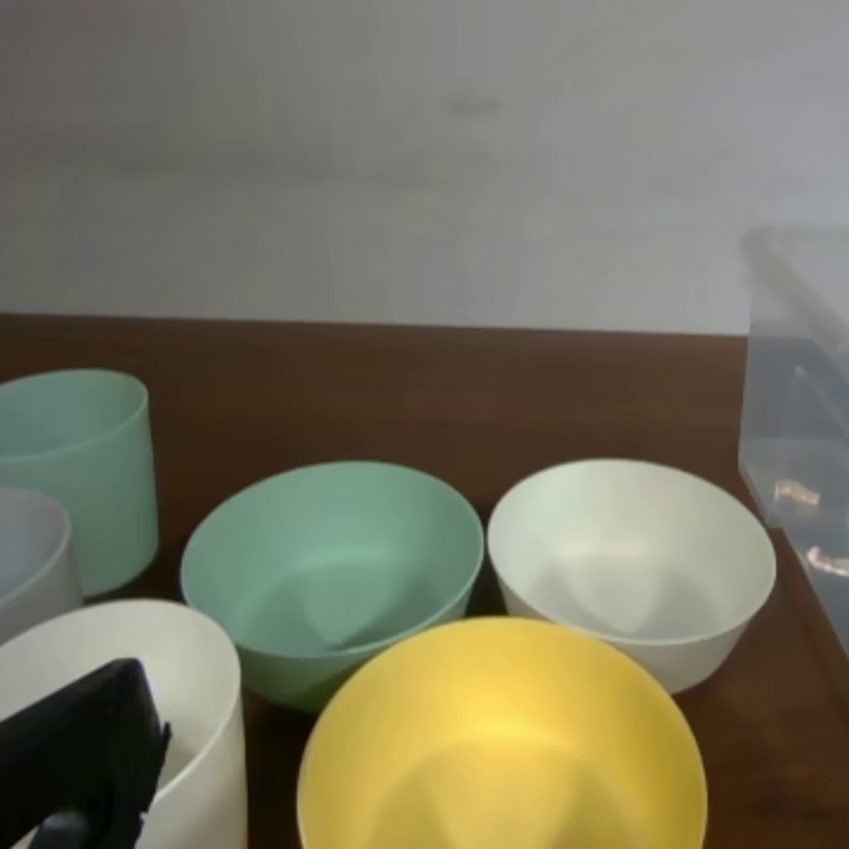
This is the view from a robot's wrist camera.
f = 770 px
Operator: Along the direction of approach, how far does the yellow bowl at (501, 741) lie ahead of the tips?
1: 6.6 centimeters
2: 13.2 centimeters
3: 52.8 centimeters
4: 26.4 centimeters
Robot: 2
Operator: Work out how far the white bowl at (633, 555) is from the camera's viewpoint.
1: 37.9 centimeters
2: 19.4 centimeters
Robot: 1
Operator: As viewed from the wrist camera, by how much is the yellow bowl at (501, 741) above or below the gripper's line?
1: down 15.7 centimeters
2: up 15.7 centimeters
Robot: 1
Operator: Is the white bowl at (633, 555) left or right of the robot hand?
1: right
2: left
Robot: 1
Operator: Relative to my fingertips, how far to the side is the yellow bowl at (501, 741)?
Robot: left 1.1 centimeters
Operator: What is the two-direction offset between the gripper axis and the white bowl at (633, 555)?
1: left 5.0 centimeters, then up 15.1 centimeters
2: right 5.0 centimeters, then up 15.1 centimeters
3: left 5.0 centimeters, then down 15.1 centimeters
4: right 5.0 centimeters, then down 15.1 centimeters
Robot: 4
